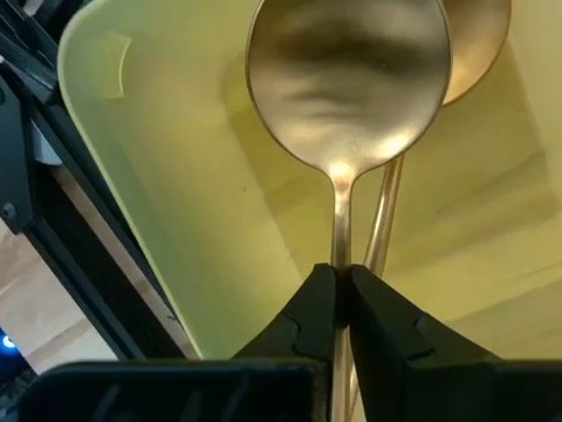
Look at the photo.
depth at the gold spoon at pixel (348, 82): 9.5 cm
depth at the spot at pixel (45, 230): 20.3 cm
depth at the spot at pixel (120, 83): 12.1 cm
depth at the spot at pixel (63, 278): 20.8 cm
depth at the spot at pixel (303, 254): 17.3 cm
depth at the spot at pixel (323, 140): 10.0 cm
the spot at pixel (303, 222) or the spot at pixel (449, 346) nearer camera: The spot at pixel (449, 346)
